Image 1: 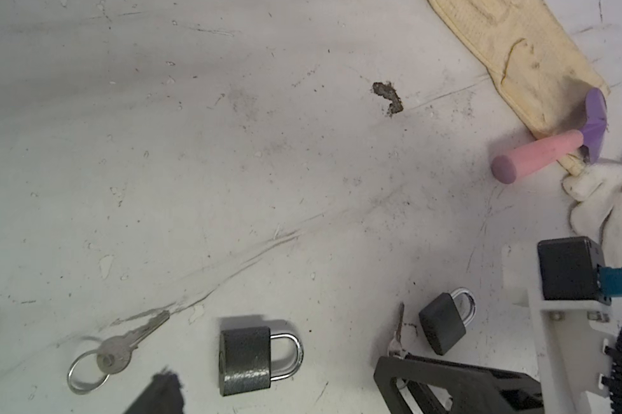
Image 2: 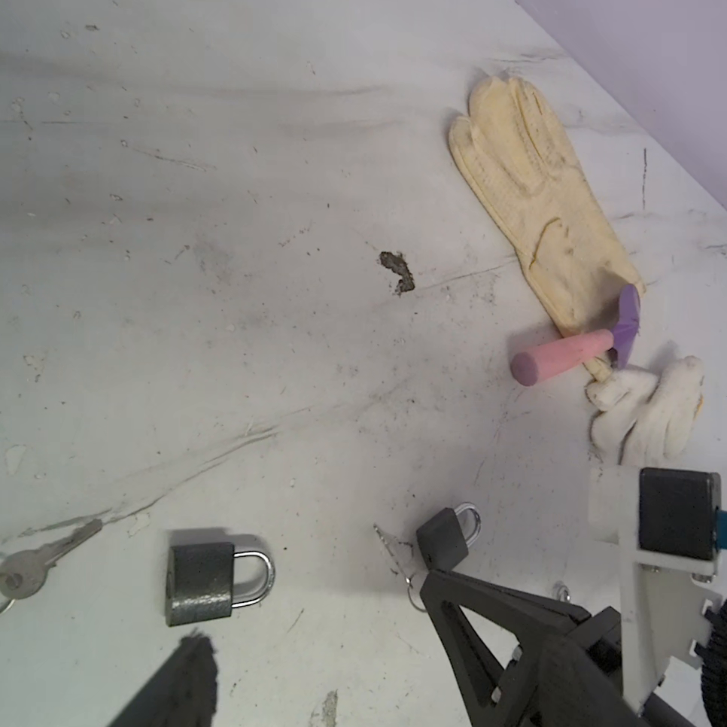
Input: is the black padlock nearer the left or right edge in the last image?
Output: left
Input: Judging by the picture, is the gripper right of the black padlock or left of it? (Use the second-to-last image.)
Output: left
